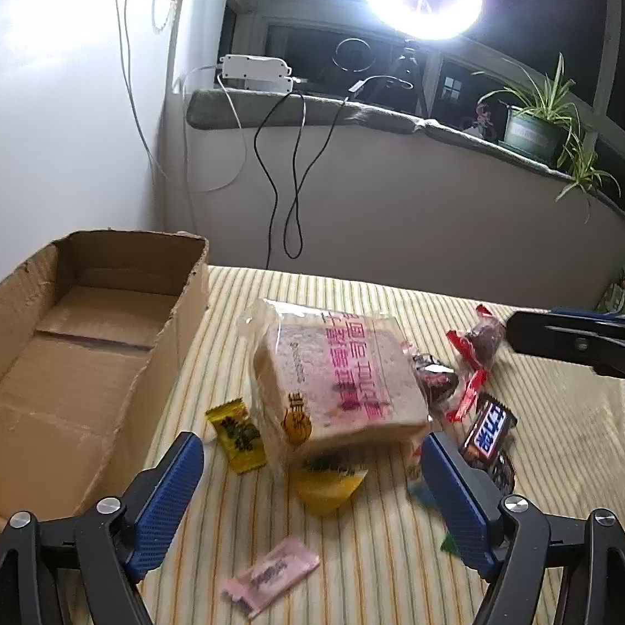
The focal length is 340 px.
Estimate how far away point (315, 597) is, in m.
0.137
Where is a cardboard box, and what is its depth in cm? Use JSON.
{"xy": [38, 405], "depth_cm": 18.4}
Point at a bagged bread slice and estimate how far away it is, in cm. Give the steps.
Pixel: (333, 378)
Edge pixels: (314, 309), (348, 446)
Apparent size = √((348 − 314)² + (446 − 309)²) = 141 px
Actual size ≈ 8.2 cm
Distance from the camera = focal length × actual size / apparent size = 340 × 8.2 / 141 = 19.8 cm
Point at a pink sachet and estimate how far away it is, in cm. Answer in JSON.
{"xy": [290, 562], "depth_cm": 15.0}
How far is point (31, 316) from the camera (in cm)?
22.8
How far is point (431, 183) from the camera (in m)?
0.579
